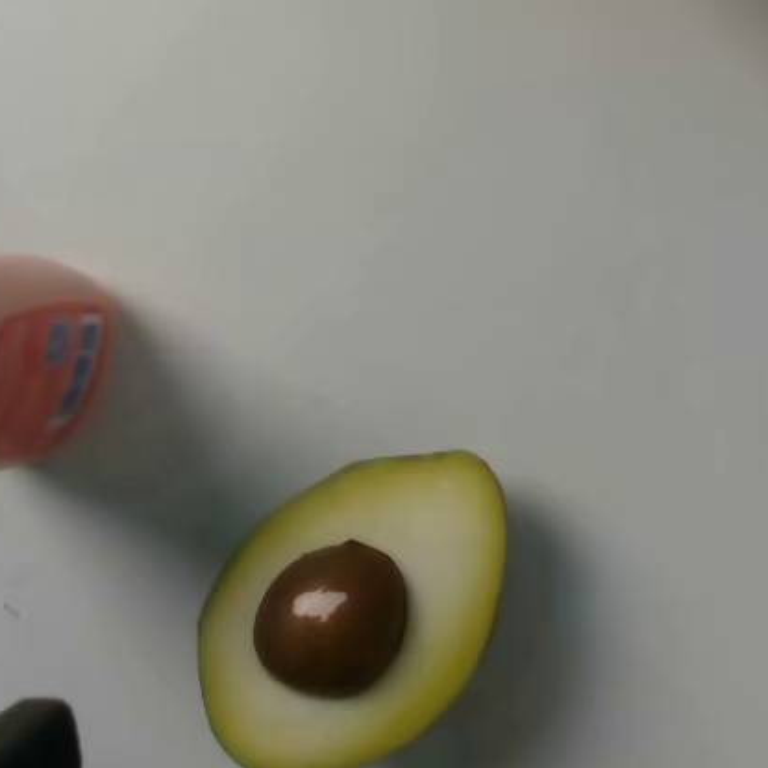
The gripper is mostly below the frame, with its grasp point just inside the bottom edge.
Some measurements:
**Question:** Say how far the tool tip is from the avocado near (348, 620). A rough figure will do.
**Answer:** Roughly 14 cm

